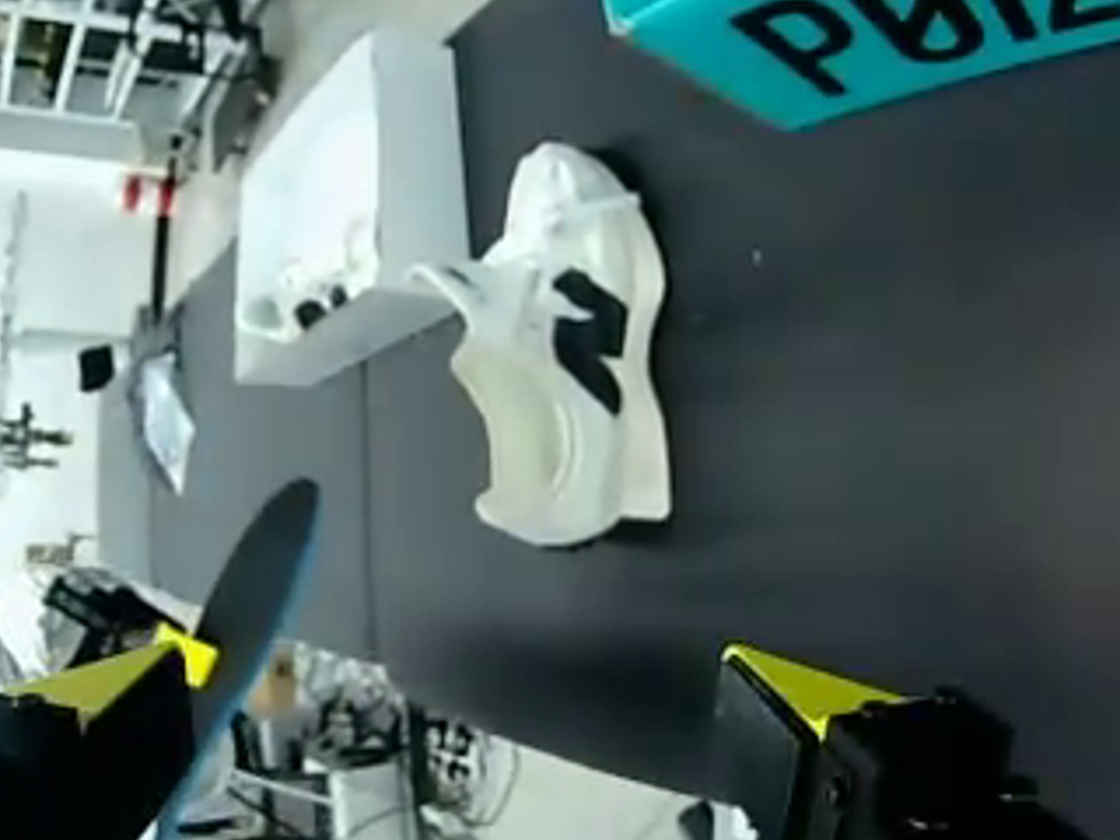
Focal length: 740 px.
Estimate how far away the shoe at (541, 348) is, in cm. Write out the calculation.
Physical span ~ 14.2 cm
Edge pixels: (452, 372), (655, 319)
Span in pixels = sqrt((655 - 452)**2 + (372 - 319)**2) = 210 px
Distance from the camera = focal length * physical span / span in pixels = 740 * 14.2 / 210 = 50.0 cm
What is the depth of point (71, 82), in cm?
426.9
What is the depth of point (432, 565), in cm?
71.6
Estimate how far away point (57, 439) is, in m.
1.680
